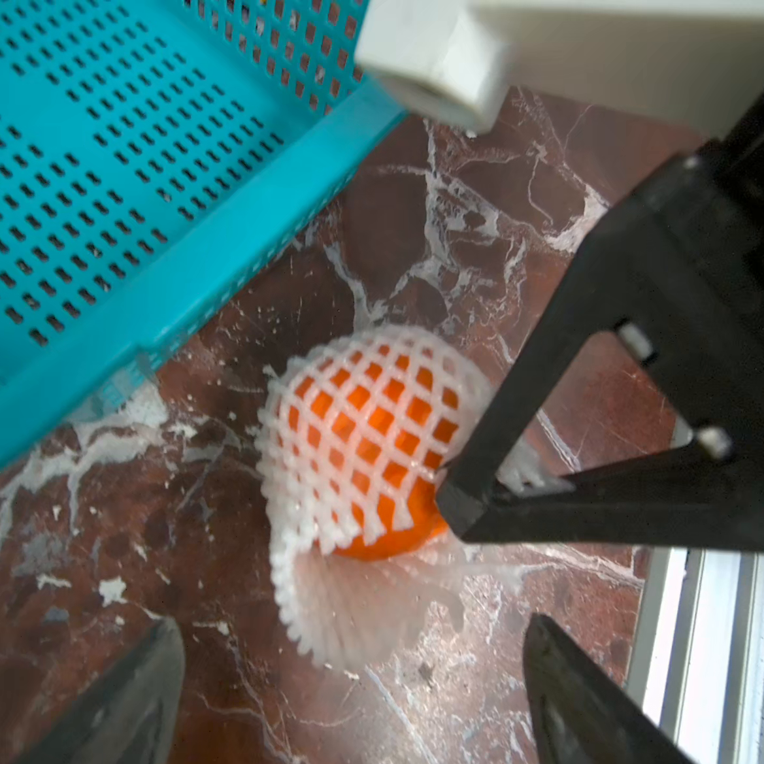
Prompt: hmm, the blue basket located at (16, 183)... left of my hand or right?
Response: Left.

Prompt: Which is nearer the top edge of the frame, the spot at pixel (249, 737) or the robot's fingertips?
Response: The robot's fingertips.

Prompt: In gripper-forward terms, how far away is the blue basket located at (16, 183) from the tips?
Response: 0.175 meters.

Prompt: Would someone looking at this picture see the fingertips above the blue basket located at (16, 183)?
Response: No.

